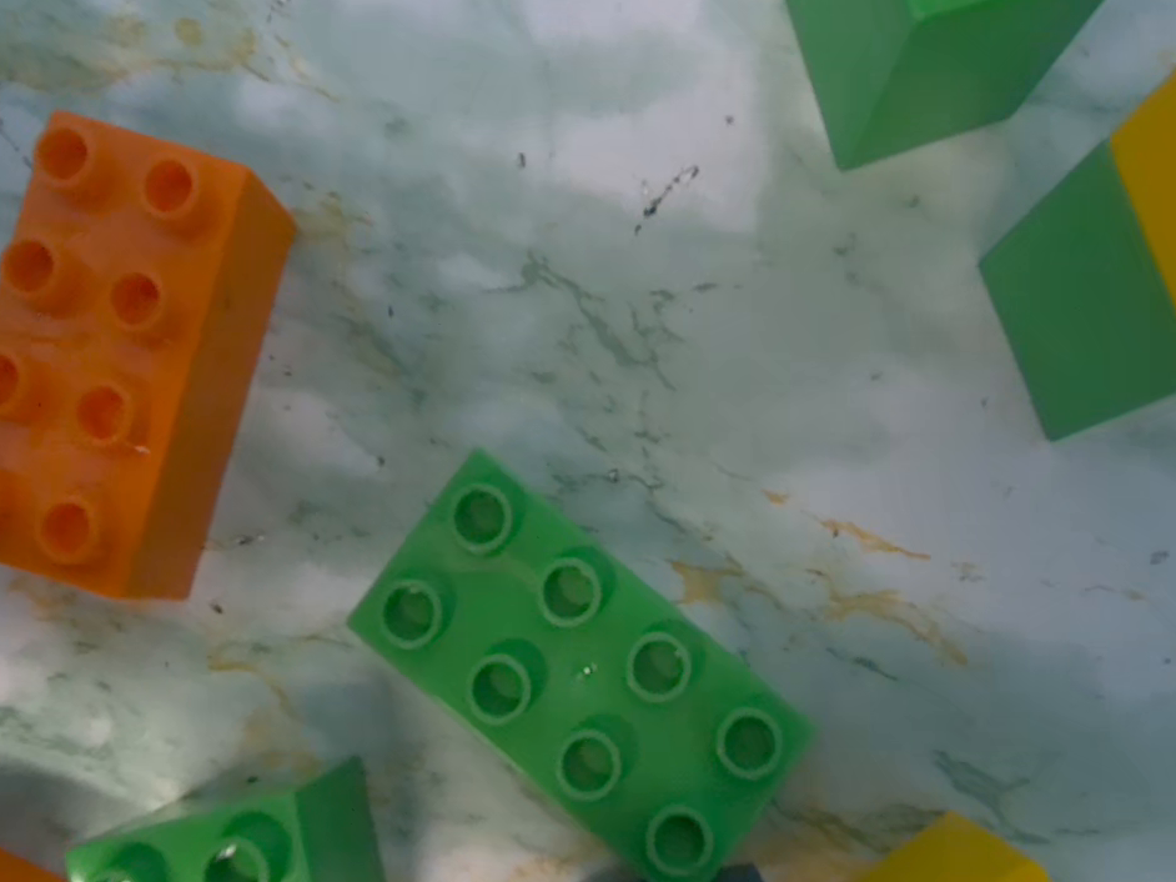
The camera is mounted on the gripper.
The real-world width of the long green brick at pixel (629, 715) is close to 3 centimetres.
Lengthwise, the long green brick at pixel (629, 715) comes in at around 6 centimetres.
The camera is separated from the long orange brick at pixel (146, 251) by 13 centimetres.
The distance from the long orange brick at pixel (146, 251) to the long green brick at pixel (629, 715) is 10 centimetres.
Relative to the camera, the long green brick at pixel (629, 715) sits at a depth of 12 centimetres.
